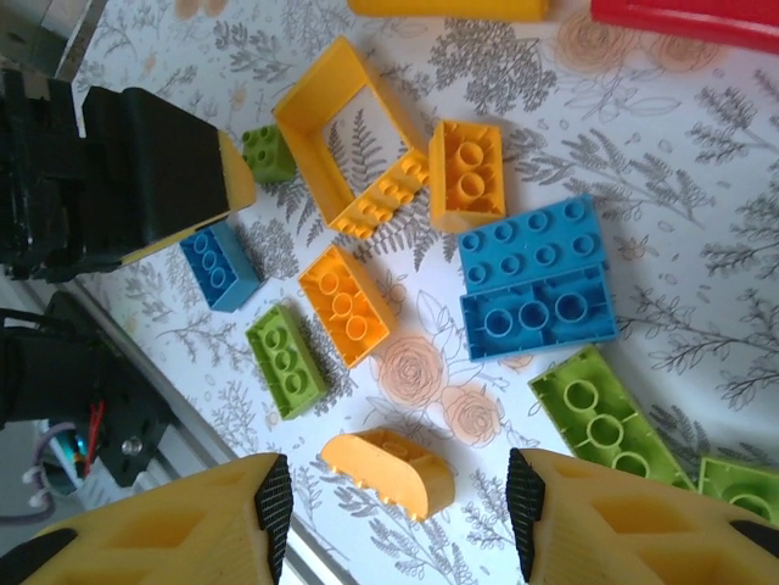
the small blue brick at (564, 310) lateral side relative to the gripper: Right.
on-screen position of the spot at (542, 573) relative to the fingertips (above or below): Below.
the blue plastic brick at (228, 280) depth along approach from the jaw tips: 8.4 inches.
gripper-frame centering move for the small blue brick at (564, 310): Right 2.9 inches, then down 0.8 inches.
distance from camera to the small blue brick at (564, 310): 8.0 inches.
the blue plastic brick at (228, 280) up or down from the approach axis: Down.
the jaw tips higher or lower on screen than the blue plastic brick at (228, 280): Lower.
